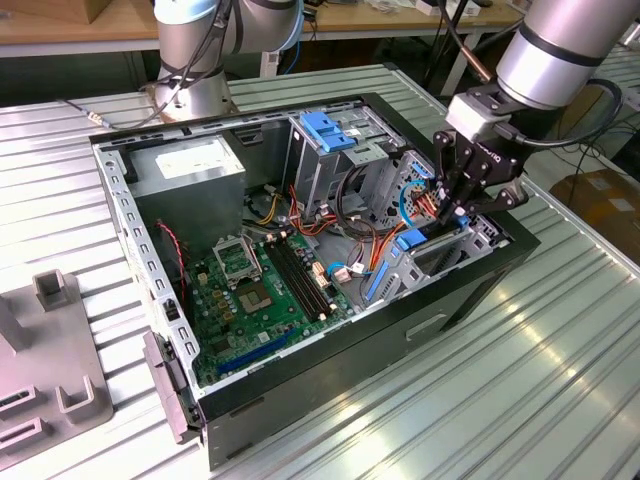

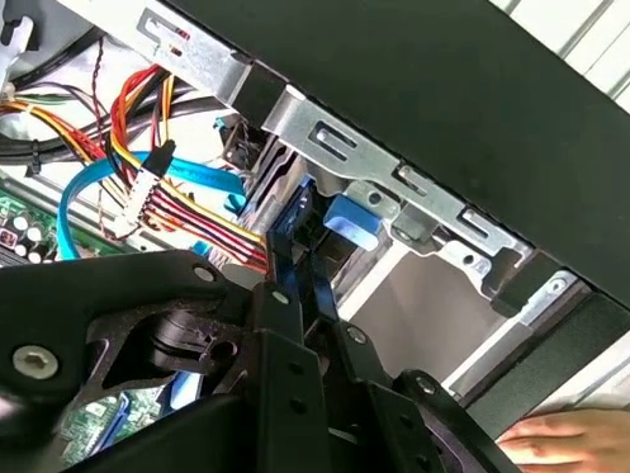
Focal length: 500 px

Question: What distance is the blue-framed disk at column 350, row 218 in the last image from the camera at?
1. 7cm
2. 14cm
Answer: 2.

